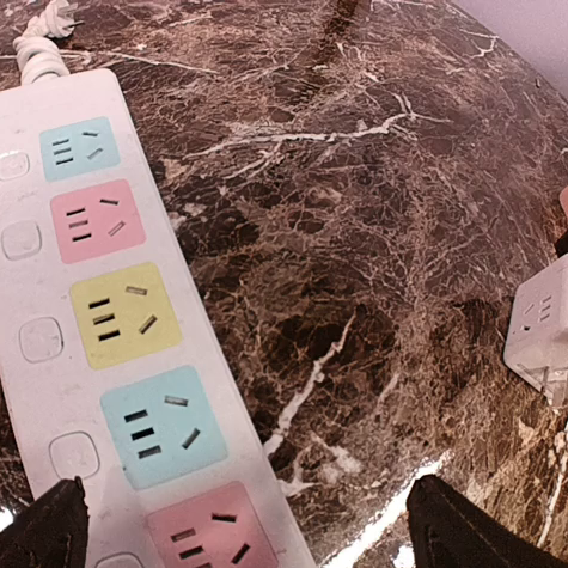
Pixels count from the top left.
Q: in the gripper's own frame, how should the end effector translate to align with the white plug @ 557,301? Use a full sentence.
The end effector points straight at the white plug @ 557,301 after shifting 15.9 cm right and 1.3 cm up.
Q: in the gripper's own frame, how should the end effector translate to align with the white power strip @ 124,401? Use a full sentence.
The end effector points straight at the white power strip @ 124,401 after shifting 4.1 cm left and 0.2 cm up.
Tell me whether the jaws would still fall short of the white plug @ 557,301 once pushed 6 cm along their axis. True or false?
True.
What's the approach distance from the fingertips to the white power strip @ 124,401? Use a full sentence.
Along the tool axis, the white power strip @ 124,401 sits beyond the tool tip by 3.8 cm.
